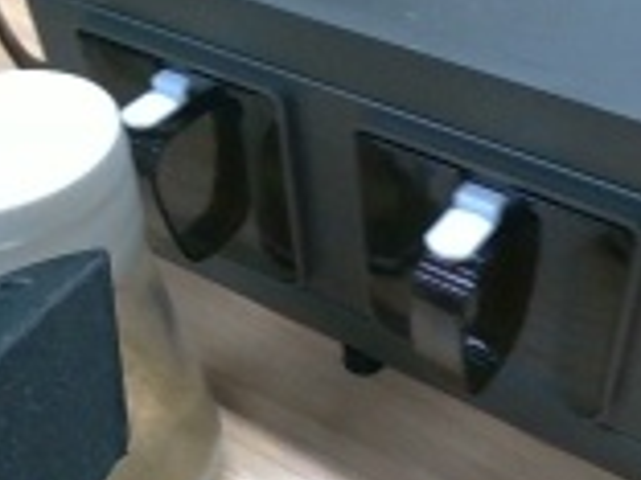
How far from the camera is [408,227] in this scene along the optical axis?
229 millimetres

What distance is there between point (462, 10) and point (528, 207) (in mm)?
81

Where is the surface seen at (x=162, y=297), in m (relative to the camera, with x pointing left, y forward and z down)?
(0.038, 0.227, 0.014)

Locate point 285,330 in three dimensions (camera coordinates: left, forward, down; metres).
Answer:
(0.011, 0.315, 0.031)

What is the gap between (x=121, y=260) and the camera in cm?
20.3

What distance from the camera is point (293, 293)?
286 mm

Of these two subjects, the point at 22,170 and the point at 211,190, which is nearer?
the point at 22,170

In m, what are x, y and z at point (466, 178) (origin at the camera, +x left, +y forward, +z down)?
(-0.034, 0.203, -0.014)

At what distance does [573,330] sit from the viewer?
20.9 cm

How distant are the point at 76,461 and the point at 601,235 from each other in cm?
12.9

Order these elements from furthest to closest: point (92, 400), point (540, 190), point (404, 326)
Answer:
point (404, 326)
point (540, 190)
point (92, 400)

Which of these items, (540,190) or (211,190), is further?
(211,190)

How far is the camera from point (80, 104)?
0.206 metres

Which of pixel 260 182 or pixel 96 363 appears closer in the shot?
pixel 96 363

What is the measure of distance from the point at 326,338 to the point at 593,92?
0.159 metres

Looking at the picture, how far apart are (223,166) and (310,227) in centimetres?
3.0

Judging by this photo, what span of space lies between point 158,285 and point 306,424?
8.4 cm

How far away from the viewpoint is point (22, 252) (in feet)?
0.614

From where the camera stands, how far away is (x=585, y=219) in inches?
7.30

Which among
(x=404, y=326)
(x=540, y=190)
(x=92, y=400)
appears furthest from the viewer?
(x=404, y=326)

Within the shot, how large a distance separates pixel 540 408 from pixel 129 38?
0.152m

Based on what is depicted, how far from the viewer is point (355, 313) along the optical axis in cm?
27.6

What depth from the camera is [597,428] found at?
0.228 m
